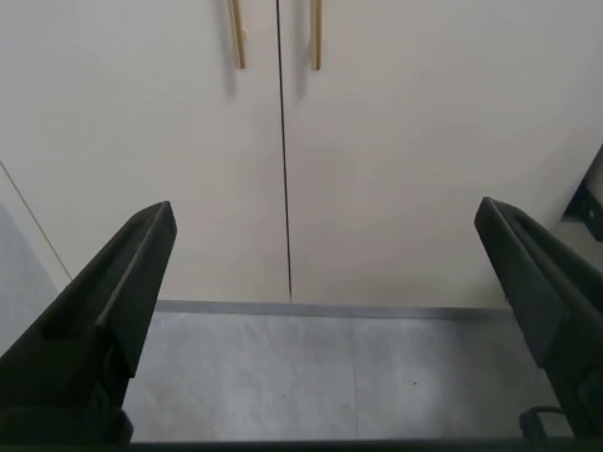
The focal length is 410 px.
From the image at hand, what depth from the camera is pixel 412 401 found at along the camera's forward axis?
75.2cm

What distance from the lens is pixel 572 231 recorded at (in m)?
0.61

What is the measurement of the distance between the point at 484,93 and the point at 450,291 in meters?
0.39

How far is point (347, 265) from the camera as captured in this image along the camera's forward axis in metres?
0.70

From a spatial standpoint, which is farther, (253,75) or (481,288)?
(481,288)

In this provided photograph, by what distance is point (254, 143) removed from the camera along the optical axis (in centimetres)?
52.2

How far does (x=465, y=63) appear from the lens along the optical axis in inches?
17.39

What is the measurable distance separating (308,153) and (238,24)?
181mm

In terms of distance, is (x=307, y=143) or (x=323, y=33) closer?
(x=323, y=33)

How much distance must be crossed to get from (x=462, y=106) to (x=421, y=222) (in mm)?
195

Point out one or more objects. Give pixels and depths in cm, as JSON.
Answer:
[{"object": "cabinet doors", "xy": [401, 138], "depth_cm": 51.2}]

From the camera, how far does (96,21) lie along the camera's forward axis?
418 mm

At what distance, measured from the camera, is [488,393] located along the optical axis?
759 millimetres

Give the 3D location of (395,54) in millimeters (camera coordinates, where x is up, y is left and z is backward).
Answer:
(184, -100, -436)

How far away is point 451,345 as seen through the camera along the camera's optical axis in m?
0.84

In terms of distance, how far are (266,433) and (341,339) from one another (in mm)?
242

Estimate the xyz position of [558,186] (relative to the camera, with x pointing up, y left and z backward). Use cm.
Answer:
(5.5, -35.7, -56.1)

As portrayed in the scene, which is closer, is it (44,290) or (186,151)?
(186,151)
